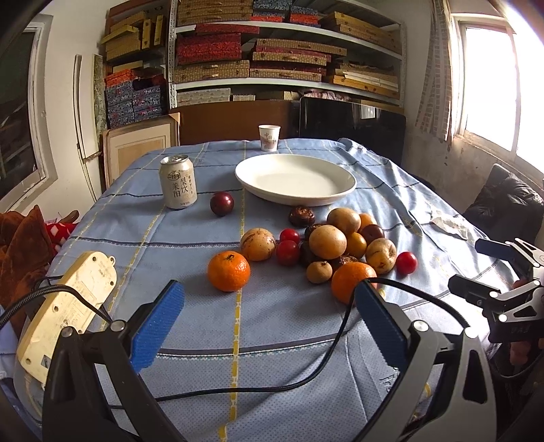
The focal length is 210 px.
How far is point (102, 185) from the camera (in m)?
1.26
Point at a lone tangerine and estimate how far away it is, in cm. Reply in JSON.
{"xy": [228, 271], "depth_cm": 20.5}
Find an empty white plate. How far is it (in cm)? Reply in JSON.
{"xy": [296, 197], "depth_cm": 32.9}
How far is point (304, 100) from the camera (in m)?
1.26
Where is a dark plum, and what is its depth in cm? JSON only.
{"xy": [221, 203], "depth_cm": 33.3}
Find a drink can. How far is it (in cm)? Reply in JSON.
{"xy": [178, 182], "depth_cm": 33.2}
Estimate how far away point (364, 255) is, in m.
0.26
